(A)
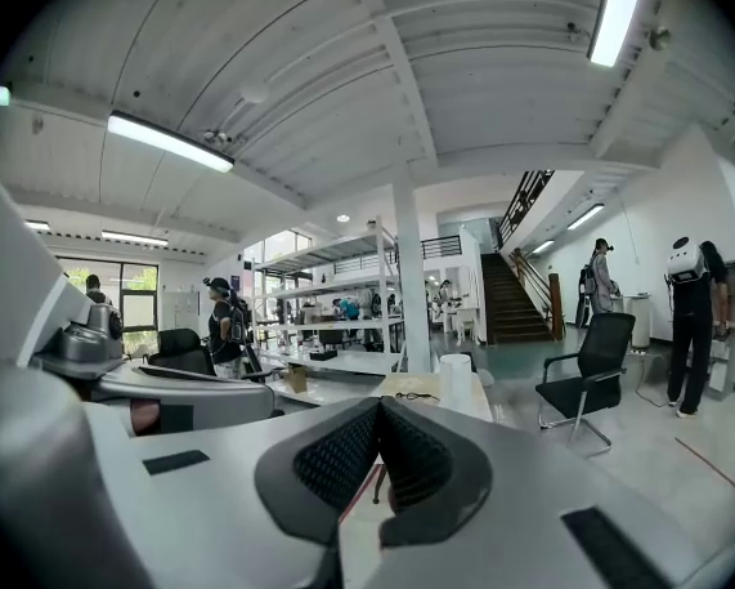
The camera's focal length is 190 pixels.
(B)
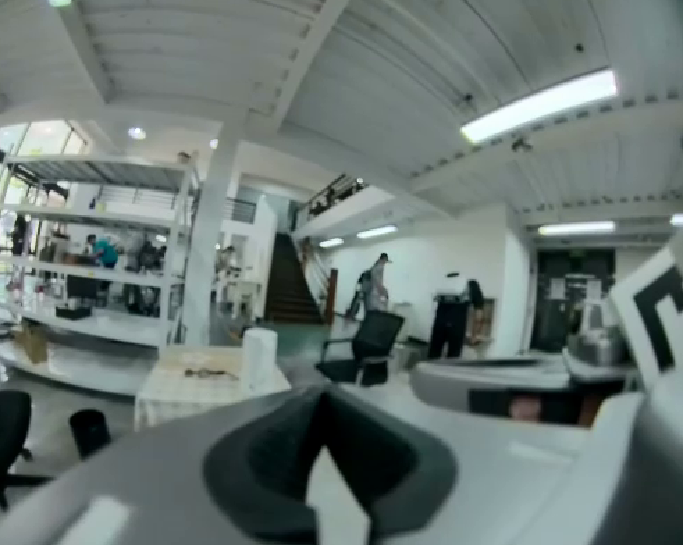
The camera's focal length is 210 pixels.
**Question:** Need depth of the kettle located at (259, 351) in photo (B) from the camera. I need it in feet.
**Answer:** about 2.4 feet

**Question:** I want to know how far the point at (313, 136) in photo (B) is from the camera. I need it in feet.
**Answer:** about 7.2 feet

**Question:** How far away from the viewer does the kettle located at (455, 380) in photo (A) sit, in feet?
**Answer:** about 2.2 feet

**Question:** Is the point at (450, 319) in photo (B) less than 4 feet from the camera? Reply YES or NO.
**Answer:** NO

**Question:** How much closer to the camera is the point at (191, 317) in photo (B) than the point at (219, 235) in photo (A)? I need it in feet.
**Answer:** 5.6 feet

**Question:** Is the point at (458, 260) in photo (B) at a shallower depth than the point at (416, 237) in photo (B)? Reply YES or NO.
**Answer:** YES

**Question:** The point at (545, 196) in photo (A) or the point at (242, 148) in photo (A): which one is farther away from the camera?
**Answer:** the point at (545, 196) in photo (A)

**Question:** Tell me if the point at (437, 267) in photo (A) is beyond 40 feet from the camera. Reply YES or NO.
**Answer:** NO

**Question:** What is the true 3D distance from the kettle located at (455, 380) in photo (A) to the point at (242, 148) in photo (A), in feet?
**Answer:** about 8.7 feet

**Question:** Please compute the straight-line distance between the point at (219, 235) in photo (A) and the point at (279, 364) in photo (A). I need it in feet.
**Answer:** about 8.9 feet

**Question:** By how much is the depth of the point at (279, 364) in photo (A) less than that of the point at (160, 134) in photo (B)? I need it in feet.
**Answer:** 2.2 feet

